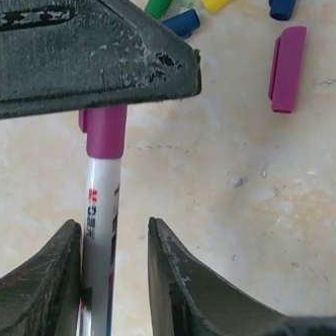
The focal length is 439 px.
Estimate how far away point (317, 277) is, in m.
0.204
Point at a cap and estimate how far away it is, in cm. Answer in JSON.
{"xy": [105, 132], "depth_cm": 12.2}
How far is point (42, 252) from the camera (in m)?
0.111
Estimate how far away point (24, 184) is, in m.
0.291
